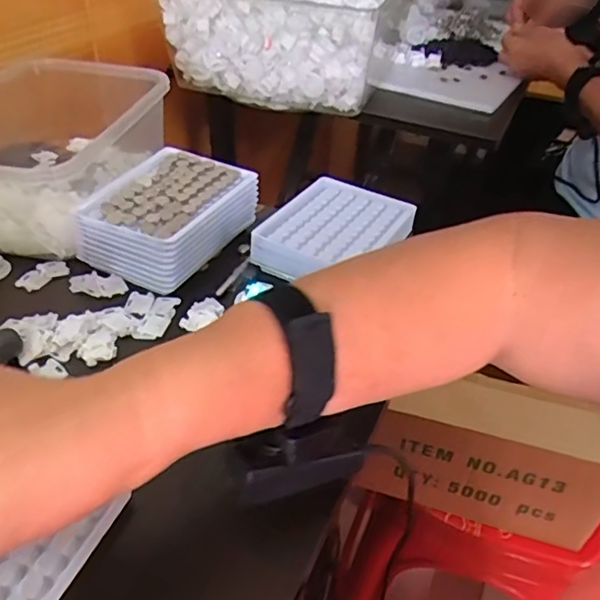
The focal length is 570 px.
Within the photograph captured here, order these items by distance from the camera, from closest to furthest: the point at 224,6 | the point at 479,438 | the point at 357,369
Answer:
the point at 357,369 < the point at 479,438 < the point at 224,6

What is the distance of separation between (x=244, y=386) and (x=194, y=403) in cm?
2.2

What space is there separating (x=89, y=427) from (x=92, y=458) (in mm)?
12

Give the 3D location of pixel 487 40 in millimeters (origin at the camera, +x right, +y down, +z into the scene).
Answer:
(335, -463, 1024)

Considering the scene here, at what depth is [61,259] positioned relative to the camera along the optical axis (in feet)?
1.575

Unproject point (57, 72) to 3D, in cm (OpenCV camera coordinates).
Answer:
(-25.5, -24.0, 60.9)

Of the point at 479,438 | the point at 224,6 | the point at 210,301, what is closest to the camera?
the point at 210,301

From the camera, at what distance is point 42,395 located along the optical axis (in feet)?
0.770

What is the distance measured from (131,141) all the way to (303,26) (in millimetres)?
301

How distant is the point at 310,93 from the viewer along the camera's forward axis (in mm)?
710

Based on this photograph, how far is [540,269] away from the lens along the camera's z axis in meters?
0.297

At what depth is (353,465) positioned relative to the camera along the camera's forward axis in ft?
1.032

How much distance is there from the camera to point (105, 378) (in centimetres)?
24.4

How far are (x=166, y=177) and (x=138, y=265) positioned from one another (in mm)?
90

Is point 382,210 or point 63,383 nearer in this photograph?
point 63,383

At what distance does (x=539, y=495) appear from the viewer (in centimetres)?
60.2

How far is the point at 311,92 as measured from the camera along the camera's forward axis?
0.710 m

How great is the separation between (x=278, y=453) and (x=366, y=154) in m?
0.684

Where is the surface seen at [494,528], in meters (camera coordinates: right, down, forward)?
(0.222, 0.261, 0.652)

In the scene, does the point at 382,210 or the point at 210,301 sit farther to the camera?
the point at 382,210

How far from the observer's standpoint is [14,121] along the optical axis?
0.663 metres

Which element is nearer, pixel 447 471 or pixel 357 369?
pixel 357 369

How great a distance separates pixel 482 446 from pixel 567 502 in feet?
0.367
